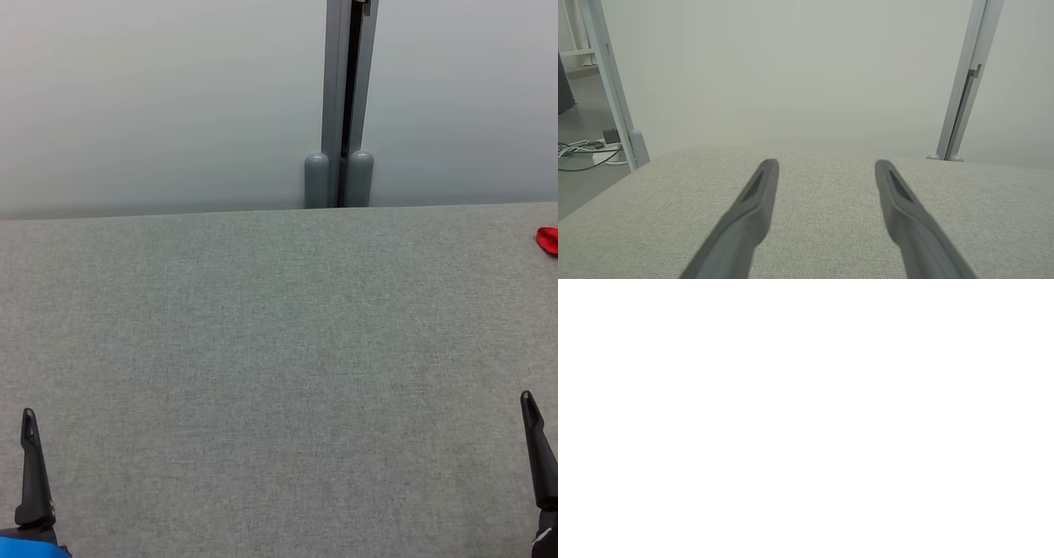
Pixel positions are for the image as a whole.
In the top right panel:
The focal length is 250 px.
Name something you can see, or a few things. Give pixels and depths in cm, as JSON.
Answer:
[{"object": "metal frame leg", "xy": [606, 68], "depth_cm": 83.0}]

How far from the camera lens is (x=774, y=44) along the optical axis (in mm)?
683

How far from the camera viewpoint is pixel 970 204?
302 millimetres

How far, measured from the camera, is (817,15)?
63.4cm

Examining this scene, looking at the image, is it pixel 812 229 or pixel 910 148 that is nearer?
pixel 812 229

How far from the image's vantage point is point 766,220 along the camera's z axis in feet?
0.286

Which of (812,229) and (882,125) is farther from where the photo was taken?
(882,125)

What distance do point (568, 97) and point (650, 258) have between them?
2087 millimetres

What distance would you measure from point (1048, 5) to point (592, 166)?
5.326 feet

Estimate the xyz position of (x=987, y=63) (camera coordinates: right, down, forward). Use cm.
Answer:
(45.9, -19.5, 59.4)

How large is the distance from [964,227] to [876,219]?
101mm

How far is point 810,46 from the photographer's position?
667 millimetres

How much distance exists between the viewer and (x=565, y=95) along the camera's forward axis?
5.679 ft

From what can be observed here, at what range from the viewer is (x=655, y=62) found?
2.536ft

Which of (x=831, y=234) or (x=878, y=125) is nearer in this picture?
(x=831, y=234)

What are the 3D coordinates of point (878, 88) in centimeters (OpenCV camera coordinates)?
(19.9, -13.9, 67.2)

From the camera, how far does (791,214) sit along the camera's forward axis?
300mm

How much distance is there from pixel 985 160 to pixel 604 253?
2.803 ft
